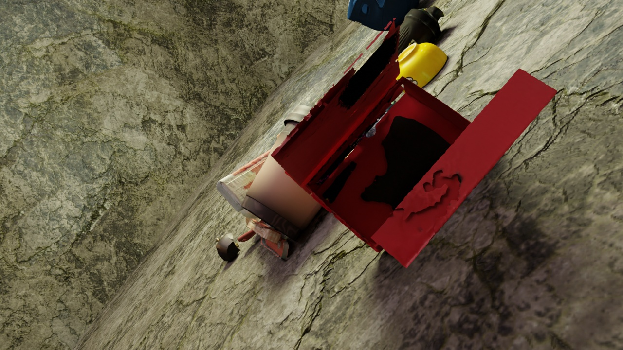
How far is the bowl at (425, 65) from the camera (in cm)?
96.3
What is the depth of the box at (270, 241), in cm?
92.3
